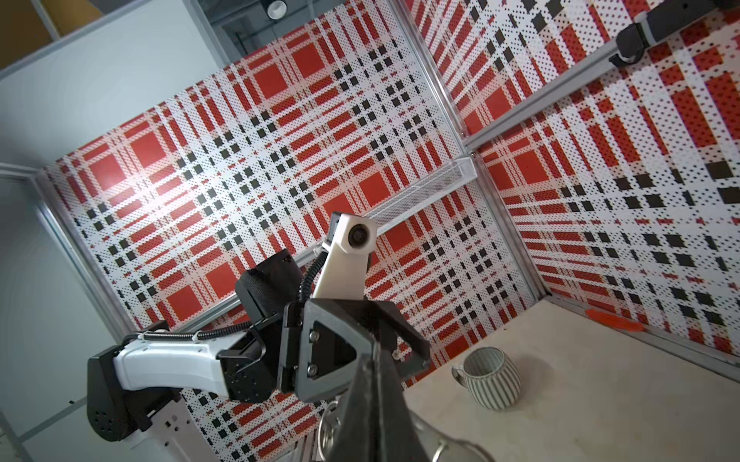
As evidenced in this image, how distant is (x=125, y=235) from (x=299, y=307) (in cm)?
75.6

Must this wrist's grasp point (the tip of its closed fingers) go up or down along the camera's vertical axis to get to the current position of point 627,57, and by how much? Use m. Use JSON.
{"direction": "up", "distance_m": 0.227}

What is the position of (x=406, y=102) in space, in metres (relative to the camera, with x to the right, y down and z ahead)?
(0.090, -0.327, 0.734)

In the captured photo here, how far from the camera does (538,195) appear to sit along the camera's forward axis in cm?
60.7

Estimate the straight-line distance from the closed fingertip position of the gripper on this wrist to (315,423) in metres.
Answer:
0.801

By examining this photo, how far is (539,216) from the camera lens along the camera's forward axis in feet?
2.101

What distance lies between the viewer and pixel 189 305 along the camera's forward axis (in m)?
0.702

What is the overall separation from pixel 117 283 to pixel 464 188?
981 mm

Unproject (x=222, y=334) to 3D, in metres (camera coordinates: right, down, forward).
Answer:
(-0.199, 0.133, 0.339)

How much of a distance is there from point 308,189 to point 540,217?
603mm

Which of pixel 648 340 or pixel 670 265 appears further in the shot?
pixel 648 340

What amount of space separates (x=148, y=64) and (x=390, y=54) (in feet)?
2.124

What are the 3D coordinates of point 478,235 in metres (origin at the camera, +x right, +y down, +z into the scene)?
(0.307, 0.026, 0.766)

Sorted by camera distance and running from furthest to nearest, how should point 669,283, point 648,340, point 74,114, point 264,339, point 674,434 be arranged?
point 74,114, point 648,340, point 669,283, point 674,434, point 264,339

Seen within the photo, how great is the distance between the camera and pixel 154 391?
1.257 ft

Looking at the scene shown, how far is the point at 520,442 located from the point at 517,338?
0.251 m

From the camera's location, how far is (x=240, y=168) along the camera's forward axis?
703 mm

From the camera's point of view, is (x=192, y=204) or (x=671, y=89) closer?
(x=671, y=89)

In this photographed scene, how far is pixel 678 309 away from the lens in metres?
0.447

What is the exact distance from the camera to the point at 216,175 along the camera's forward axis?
0.698 m

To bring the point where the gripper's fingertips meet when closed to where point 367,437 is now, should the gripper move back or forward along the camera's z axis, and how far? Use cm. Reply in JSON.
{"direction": "back", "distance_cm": 3.5}

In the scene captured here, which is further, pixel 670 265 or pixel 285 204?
pixel 285 204

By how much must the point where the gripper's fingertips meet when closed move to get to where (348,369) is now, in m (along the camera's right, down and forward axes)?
(-0.015, 0.034, 0.068)

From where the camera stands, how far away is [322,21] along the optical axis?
0.707 meters

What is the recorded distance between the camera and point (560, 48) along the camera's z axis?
0.396m

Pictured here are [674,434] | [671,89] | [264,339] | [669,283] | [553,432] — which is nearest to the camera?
[264,339]

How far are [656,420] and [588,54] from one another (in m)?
0.488
